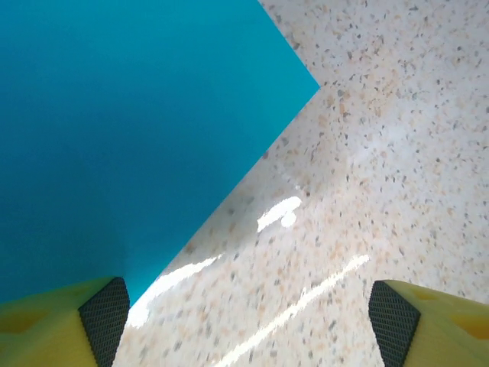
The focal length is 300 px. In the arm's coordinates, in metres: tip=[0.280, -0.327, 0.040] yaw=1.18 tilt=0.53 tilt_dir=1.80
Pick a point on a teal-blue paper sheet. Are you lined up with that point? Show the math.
Teal-blue paper sheet: at (141, 106)
Spot straight below the gripper: (219, 260)
Error right in the picture: about -0.026 m
Error up in the picture: about 0.058 m
Picture right, in the arm's axes = (cos(yaw), sin(yaw)) = (cos(1.18), sin(1.18)) = (0.381, 0.925)
Picture up, in the arm's axes = (-sin(yaw), cos(yaw)) = (-0.925, 0.381)
Move = error right * picture right + error up * picture up = -0.026 * (0.381, 0.925) + 0.058 * (-0.925, 0.381) = (-0.064, -0.002) m
Target = tip + move = (0.280, -0.327) + (-0.064, -0.002) = (0.216, -0.329) m
Distance to move = sqrt((-0.064)^2 + (-0.002)^2) = 0.064 m
Lined up (within 0.02 m)? 0.064 >= 0.02, so no
